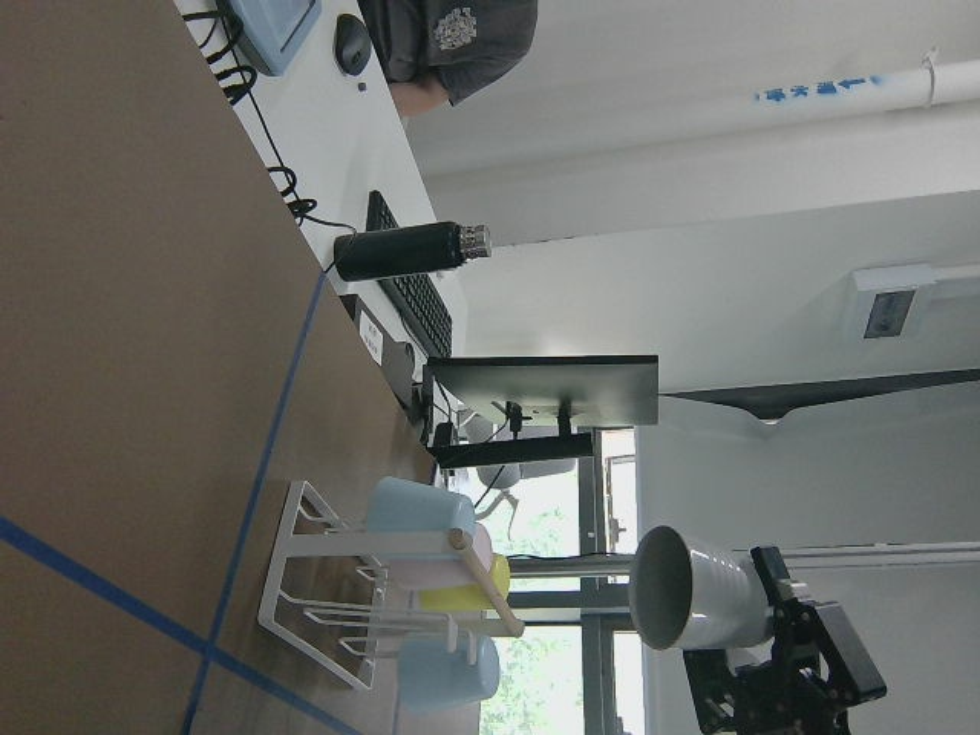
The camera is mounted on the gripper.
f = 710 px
Where the black bottle at (440, 245) currently is, that's where the keyboard at (414, 294) should go; what's the move in the camera's left/right, up/down and forward/back directions? (Unit: metres)
Answer: 0.071 right, 0.035 up and 0.319 back
Is the black bottle too wide to fit between gripper fingers that open to 0.1 meters? Answer yes or no.
Answer: no
